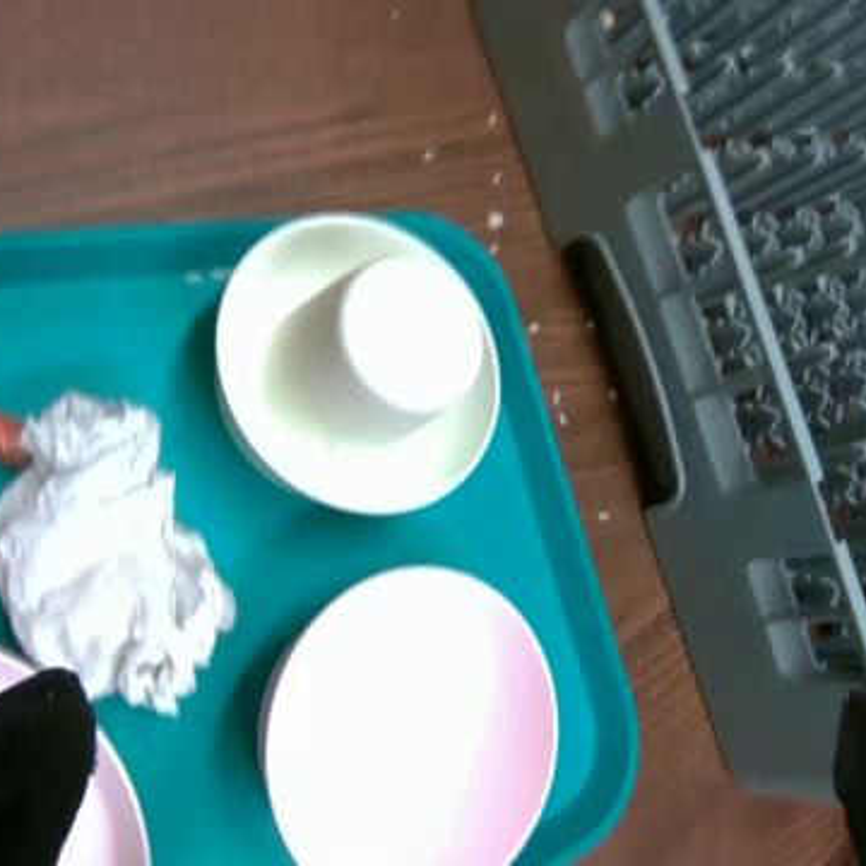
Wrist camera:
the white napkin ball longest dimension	0.108 m.
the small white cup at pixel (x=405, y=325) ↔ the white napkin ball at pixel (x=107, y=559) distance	0.127 m.
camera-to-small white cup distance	0.273 m.
